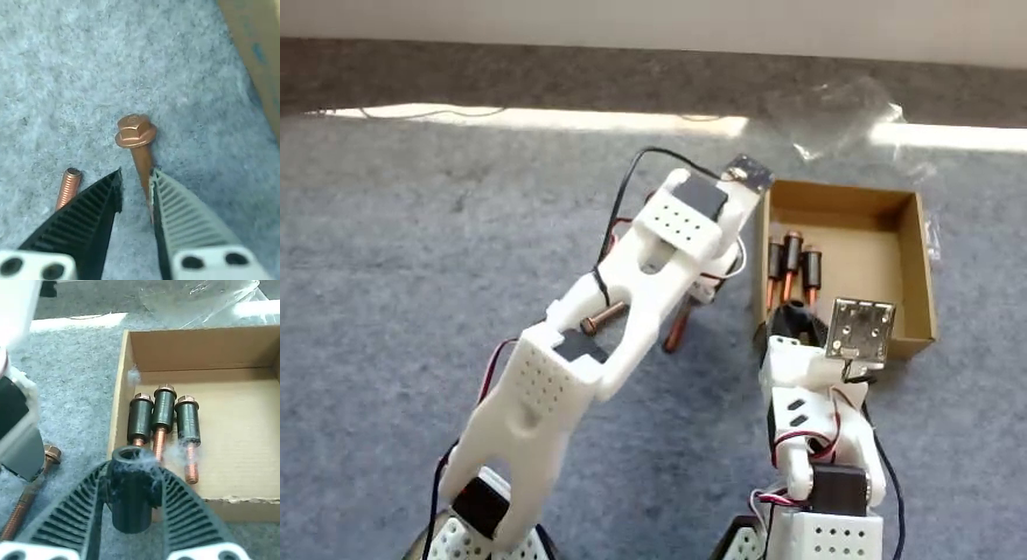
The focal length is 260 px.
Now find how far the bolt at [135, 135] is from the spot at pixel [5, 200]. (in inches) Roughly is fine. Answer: approx 4 in
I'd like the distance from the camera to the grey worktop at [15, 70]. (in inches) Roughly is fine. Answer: Its depth is about 5 in.
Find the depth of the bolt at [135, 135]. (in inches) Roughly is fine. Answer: 5 in from the camera.
